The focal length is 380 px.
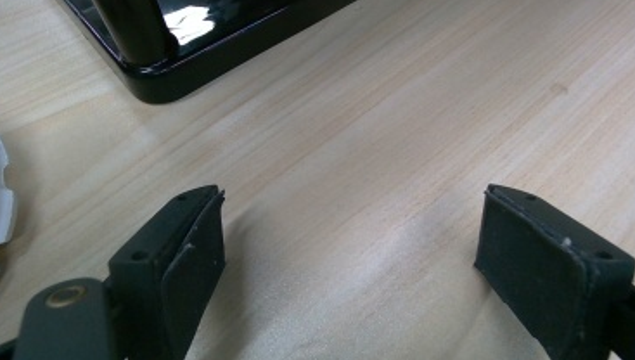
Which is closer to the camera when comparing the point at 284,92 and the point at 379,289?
the point at 379,289

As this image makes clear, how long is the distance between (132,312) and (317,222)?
59mm

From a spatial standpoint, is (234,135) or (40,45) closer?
(234,135)

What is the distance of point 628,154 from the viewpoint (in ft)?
0.410

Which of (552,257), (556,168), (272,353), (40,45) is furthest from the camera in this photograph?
(40,45)

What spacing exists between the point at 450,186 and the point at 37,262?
0.123 m

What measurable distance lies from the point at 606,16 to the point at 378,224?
0.144 metres

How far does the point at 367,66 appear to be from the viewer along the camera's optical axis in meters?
0.144

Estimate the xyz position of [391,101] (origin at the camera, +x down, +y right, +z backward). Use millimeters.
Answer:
(-28, 27, -135)

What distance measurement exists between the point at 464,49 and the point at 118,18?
0.123 meters

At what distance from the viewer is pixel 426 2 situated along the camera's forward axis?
164 mm

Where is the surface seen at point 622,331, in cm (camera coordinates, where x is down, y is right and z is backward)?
(2.4, 4.9, -6.0)

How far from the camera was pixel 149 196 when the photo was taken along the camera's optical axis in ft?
0.375

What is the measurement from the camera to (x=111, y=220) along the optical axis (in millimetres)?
110

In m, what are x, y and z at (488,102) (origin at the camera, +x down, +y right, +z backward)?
(-0.028, 0.062, -0.135)

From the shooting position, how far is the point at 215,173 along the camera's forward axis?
0.119 meters

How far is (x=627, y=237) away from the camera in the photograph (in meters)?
0.110

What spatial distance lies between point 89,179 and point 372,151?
0.298 feet

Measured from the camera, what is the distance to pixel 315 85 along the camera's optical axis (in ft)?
0.453

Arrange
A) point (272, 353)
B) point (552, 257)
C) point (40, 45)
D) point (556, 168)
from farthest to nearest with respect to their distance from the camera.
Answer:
point (40, 45) > point (556, 168) > point (272, 353) > point (552, 257)

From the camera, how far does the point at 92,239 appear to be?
107 mm

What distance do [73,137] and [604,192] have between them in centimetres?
17.3

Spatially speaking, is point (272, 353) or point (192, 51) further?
point (192, 51)
